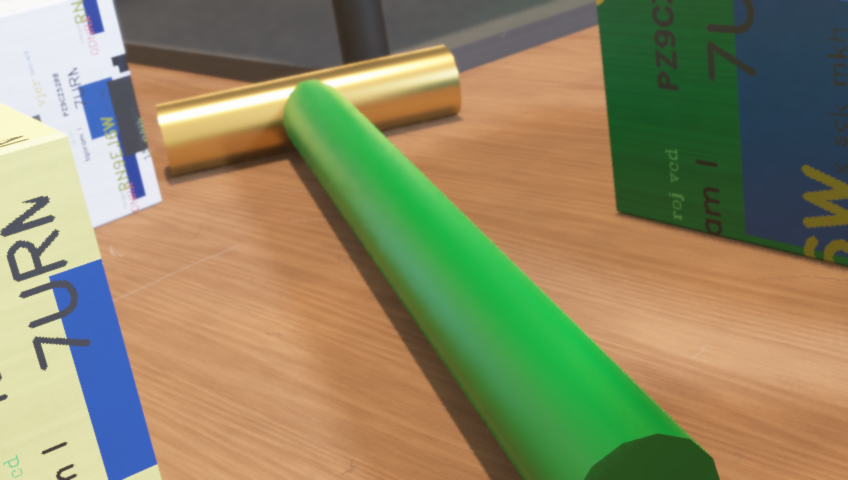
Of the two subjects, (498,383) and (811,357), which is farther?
(811,357)

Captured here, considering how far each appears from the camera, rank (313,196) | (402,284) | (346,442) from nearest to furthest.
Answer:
1. (346,442)
2. (402,284)
3. (313,196)

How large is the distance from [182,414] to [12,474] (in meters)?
0.068

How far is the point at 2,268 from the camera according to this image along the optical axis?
0.175m

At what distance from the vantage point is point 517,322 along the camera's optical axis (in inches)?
8.19

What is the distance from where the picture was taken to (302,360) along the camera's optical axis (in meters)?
0.265

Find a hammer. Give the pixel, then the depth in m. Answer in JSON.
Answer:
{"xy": [445, 265], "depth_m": 0.241}

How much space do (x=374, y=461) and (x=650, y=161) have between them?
12.6cm

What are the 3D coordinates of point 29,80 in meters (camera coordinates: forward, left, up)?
(0.356, 0.122, 0.049)

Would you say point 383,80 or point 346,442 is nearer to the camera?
point 346,442

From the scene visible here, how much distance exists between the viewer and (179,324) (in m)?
0.295

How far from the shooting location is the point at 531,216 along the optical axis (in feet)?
1.081

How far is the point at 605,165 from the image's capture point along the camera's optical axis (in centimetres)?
36.1

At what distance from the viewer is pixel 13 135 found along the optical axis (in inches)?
7.02

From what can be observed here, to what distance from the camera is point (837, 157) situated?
0.259 m

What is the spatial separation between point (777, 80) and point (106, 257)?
0.203 m

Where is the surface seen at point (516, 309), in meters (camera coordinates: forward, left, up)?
(0.213, -0.017, -0.013)

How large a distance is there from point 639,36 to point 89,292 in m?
0.165
